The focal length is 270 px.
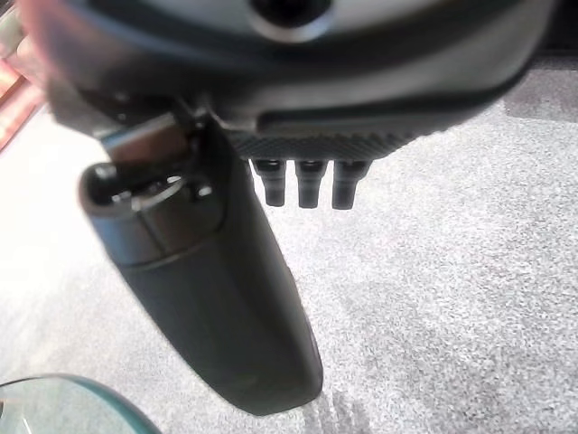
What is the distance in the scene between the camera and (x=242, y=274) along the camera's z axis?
0.202ft

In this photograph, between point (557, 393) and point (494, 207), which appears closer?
point (557, 393)

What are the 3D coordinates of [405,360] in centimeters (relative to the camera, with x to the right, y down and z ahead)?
(16.0, 18.7, 37.5)

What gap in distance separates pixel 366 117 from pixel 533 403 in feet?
1.37

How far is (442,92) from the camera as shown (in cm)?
5.6

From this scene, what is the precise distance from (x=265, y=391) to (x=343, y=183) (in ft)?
0.45

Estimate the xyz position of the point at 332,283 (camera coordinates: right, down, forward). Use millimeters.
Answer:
(76, 103, 475)

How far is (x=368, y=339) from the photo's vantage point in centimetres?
40.7

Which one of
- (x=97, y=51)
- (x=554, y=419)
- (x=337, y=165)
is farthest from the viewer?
(x=554, y=419)

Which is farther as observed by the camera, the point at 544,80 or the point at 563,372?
the point at 544,80

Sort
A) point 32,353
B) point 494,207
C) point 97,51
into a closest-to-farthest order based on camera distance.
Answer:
point 97,51 → point 494,207 → point 32,353

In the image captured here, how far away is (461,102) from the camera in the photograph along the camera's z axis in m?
0.06

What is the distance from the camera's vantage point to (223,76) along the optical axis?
0.05 m

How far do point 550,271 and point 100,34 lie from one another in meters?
0.49

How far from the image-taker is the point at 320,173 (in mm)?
160

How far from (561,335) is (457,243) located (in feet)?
0.51

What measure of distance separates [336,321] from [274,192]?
0.34 m

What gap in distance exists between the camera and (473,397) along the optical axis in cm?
32.9

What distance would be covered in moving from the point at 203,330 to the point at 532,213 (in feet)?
1.62

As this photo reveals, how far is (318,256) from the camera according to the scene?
51.5cm

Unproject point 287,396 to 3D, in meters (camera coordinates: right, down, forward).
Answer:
(-0.001, 0.058, 0.091)

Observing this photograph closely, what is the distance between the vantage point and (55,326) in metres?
0.77

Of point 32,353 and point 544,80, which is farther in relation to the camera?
point 32,353
